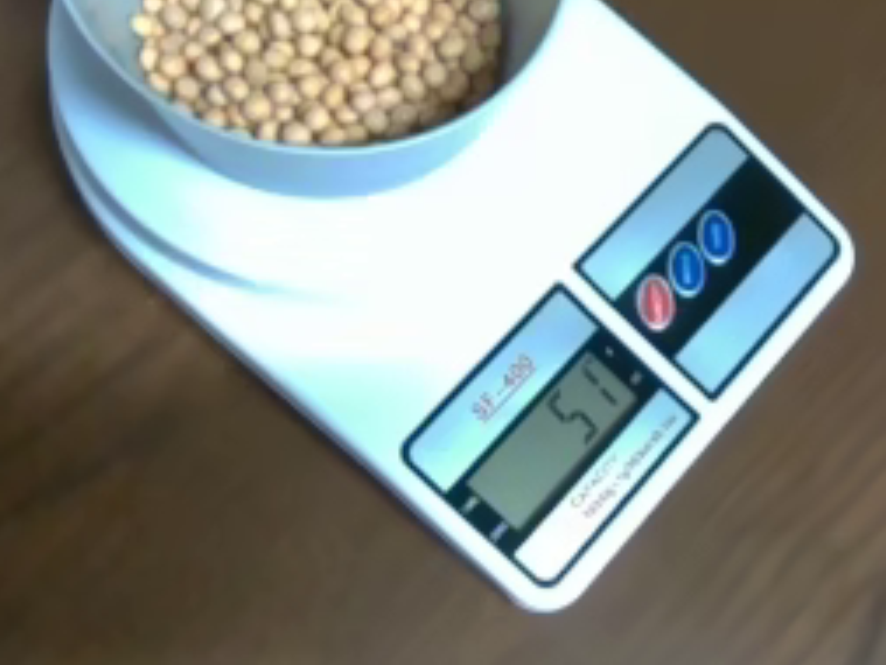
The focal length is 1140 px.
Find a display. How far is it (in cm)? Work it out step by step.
Position in the image: (572, 418)
Opposite edges: (493, 505), (611, 376)
Apparent size = sqrt((611 - 493)^2 + (505 - 376)^2) = 175 px
Real size ≈ 5.0 cm
Distance from the camera = focal length * real size / apparent size = 1140 * 5.0 / 175 = 32.6 cm
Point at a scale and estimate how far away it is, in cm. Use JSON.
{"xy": [527, 316], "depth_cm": 31.4}
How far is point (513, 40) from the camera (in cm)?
29.9
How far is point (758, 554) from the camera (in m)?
0.33
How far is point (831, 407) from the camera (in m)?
0.35
